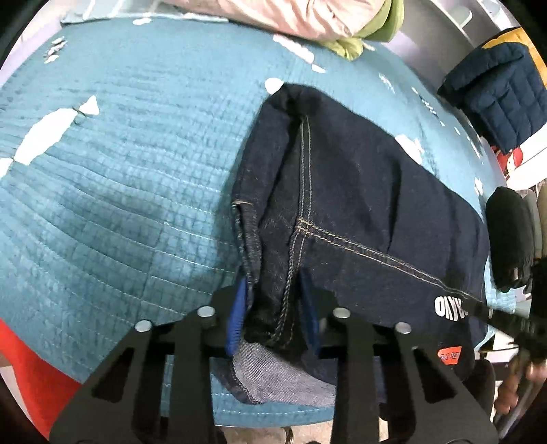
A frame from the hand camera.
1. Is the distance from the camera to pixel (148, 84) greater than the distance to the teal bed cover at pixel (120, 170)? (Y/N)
Y
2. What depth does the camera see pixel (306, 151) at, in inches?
Roughly 6.5 in from the viewpoint.
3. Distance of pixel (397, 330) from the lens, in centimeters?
Close to 6.2 cm.
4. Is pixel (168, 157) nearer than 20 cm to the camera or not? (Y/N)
Y
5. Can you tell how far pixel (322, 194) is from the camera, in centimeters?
Looks like 15.5 cm.
